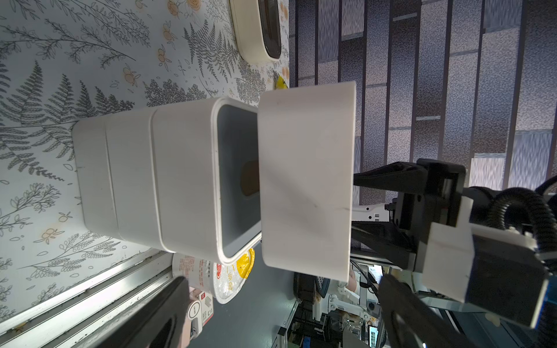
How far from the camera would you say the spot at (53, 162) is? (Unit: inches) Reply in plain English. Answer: About 7.3 inches.
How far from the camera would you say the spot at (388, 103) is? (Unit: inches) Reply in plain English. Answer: About 28.3 inches.
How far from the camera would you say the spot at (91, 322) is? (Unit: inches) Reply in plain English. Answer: About 8.5 inches.
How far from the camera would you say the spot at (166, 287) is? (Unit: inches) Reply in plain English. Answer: About 3.4 inches.
